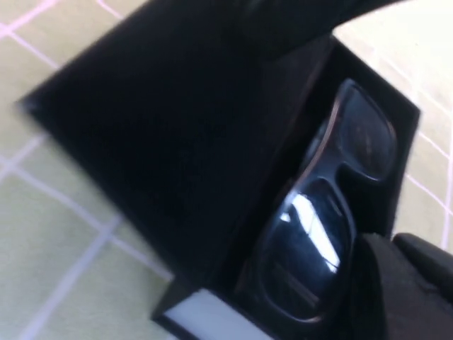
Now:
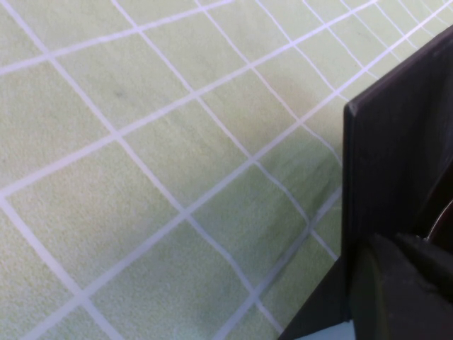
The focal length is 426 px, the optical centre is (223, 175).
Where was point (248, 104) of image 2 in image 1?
[82, 29]
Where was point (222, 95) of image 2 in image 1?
[46, 24]
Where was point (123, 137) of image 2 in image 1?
out of view
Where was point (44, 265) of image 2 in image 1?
out of view
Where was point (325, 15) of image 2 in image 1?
out of view
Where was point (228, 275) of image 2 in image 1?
[70, 218]
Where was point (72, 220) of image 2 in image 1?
out of view
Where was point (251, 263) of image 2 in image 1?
[98, 201]
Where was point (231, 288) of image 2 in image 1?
[76, 231]
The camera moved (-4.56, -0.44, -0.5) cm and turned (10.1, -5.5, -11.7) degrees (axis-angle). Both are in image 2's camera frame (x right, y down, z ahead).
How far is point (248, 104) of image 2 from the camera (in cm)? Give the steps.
Same point in image 1: (82, 29)
Lens distortion: small
With the camera's turn undone = (82, 29) rotated by (-10.1, 5.5, 11.7) degrees = (154, 91)
Parallax in x = 154 − 248 = -94 px
Pixels from centre = 154 − 223 = -69 px
Depth = (focal length × move right − pixels from centre × move ahead) / parallax = (426 × (-4.56) − (-69) × (-0.5)) / (-94) = (-1942.56 − 34.5) / (-94) = -1977.06 / (-94) = 21.0 cm
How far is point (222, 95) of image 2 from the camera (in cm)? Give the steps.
Same point in image 1: (46, 24)
Lens distortion: small
With the camera's turn undone = (46, 24) rotated by (-10.1, 5.5, 11.7) degrees = (123, 81)
Parallax in x = 123 − 222 = -99 px
Pixels from centre = 123 − 223 = -100 px
Depth = (focal length × move right − pixels from centre × move ahead) / parallax = (426 × (-4.56) − (-100) × (-0.5)) / (-99) = (-1942.56 − 50) / (-99) = -1992.56 / (-99) = 20.1 cm
